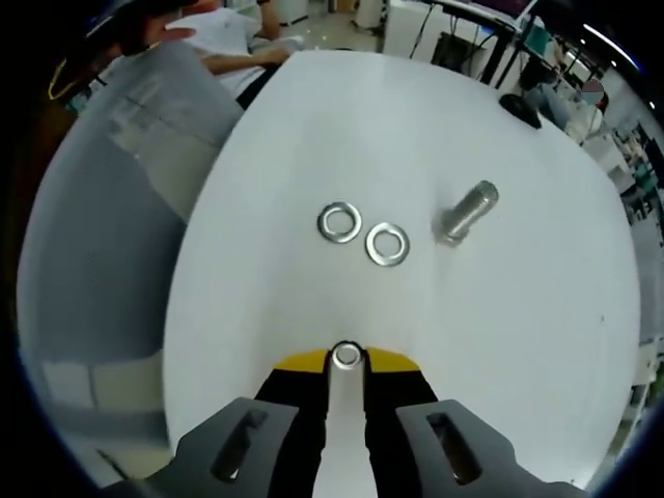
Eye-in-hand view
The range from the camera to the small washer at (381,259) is six inches.
